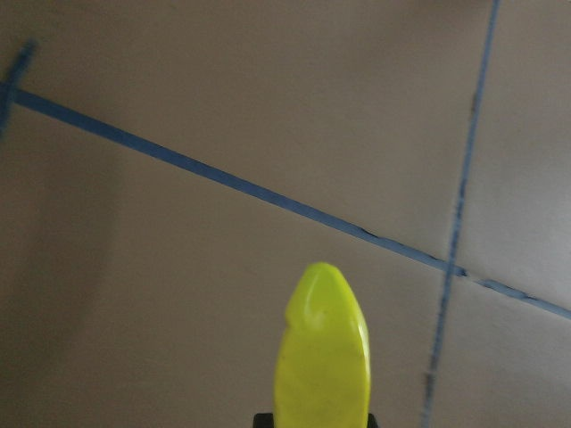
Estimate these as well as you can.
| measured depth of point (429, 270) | 42.0 cm |
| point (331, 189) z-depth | 37.4 cm |
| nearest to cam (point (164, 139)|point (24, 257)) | point (24, 257) |
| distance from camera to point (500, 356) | 45.8 cm |
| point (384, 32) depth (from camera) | 40.7 cm |
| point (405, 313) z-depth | 40.4 cm |
